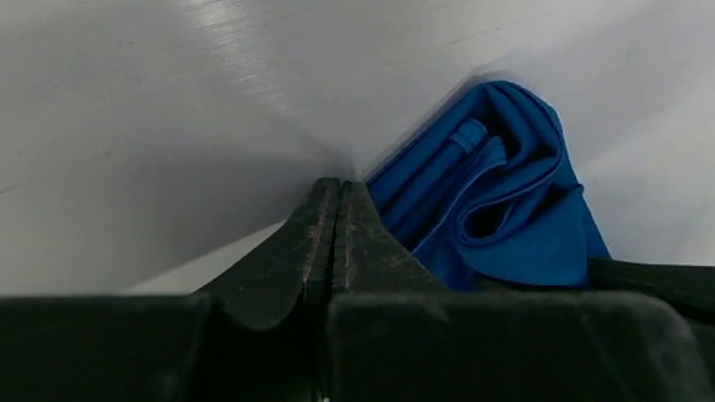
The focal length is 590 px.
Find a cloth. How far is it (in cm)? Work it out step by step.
Position in the image: (481, 196)
Opposite edges: (430, 126), (577, 284)
Span in pixels = √((577 - 430)² + (284 - 126)²) = 216 px
True span ≈ 5.4 cm
Depth = focal length · true span / span in pixels = 590 · 5.4 / 216 = 14.8 cm
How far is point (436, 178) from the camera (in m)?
0.154
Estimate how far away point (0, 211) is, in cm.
10.8
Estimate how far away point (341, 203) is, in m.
0.122
